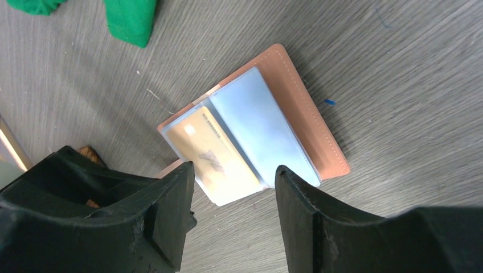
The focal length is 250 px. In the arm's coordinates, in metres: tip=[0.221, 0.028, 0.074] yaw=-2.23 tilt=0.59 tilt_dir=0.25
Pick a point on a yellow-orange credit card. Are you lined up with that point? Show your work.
Yellow-orange credit card: pixel (196, 136)
Spot straight below the gripper: (266, 133)
Gap right in the picture ~ -0.063 m
Gap up in the picture ~ -0.016 m
Picture right, in the arm's axes = (cos(yaw), sin(yaw)) = (cos(-2.23), sin(-2.23)) = (-0.612, -0.790)
Picture up, in the arm's axes = (-sin(yaw), cos(yaw)) = (0.790, -0.612)
Move = gap right * picture right + gap up * picture up = -0.063 * (-0.612, -0.790) + (-0.016) * (0.790, -0.612) = (0.026, 0.060) m
New position = tip + move = (0.221, 0.028) + (0.026, 0.060) = (0.247, 0.088) m
Distance to move = sqrt(0.026**2 + 0.060**2) = 0.065 m
Lined up (within 0.02 m)? 0.065 >= 0.02, so no
